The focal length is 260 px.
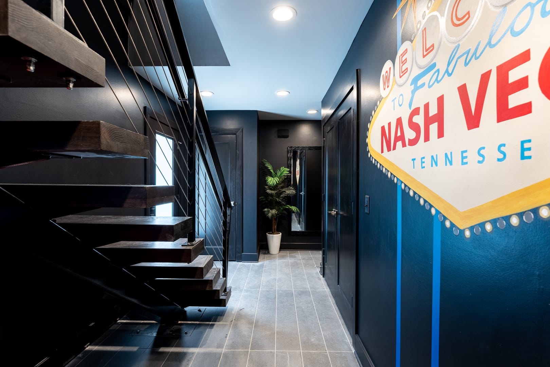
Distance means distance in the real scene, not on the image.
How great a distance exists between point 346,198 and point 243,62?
5.40ft

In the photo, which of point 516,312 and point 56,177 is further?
point 56,177

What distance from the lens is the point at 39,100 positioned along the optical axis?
5.02 ft

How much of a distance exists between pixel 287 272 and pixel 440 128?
3.08 metres

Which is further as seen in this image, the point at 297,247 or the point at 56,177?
the point at 297,247

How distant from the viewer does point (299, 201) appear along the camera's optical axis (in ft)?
15.9

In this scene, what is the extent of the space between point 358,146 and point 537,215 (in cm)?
139

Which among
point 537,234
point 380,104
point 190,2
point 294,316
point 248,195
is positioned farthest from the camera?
point 248,195

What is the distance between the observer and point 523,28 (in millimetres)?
637

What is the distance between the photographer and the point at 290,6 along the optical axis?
1.71 meters

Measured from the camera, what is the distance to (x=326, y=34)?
2.04m

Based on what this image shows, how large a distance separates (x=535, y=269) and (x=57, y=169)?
7.76ft

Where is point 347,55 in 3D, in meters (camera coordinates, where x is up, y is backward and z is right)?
(1.15, -2.29, 0.65)

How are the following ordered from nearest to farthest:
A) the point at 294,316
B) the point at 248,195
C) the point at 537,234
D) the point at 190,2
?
the point at 537,234, the point at 190,2, the point at 294,316, the point at 248,195

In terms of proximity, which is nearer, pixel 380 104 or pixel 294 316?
pixel 380 104

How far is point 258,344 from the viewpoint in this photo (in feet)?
6.62

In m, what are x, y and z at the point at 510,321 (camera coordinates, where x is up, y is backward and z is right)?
(-0.37, -0.69, 0.64)

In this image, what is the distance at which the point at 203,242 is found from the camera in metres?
1.58

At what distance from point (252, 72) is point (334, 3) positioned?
1227 millimetres

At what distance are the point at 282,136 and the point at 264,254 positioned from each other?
2.22 meters

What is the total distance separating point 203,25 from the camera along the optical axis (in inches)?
81.4

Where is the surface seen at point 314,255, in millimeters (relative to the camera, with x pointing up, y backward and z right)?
(-1260, -4520, 703)

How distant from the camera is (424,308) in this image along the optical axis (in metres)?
1.08
